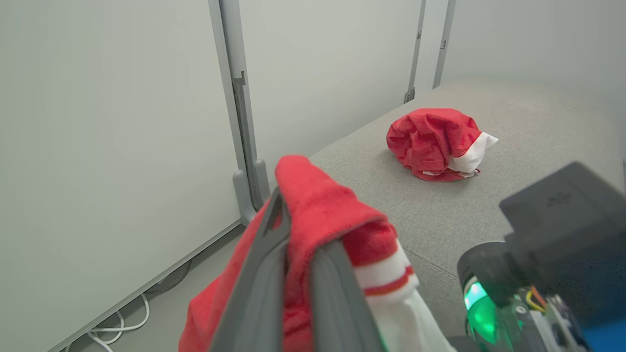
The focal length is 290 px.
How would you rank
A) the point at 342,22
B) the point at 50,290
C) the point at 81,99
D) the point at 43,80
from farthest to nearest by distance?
the point at 342,22 > the point at 50,290 > the point at 81,99 > the point at 43,80

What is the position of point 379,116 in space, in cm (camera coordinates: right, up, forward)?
(30.9, 28.3, 133.4)

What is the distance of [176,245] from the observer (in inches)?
27.56

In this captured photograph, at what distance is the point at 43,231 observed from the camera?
0.464m

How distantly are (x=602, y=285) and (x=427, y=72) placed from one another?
151.6cm

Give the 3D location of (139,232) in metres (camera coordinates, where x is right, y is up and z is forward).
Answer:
(-0.386, -0.126, 0.611)

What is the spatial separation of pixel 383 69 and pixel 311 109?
1.530 ft

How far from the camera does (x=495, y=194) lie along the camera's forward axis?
0.454m

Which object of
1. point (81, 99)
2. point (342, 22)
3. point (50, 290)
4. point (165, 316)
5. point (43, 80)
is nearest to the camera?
point (43, 80)

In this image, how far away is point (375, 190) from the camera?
491 millimetres

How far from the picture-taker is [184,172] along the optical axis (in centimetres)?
65.2

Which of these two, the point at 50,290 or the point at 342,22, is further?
the point at 342,22

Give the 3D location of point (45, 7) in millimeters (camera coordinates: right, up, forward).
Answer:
(-393, 248, 376)

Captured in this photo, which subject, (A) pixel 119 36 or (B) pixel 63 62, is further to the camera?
(A) pixel 119 36

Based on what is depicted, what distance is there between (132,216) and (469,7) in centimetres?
139.6

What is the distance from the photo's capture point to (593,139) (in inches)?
24.46

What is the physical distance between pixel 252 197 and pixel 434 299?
619 millimetres

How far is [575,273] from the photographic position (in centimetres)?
6.8

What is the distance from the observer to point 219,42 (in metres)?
0.616

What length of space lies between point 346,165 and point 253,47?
15.16 inches

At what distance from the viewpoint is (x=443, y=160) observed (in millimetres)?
457

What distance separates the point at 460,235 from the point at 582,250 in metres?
0.365

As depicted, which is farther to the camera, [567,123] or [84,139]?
[567,123]
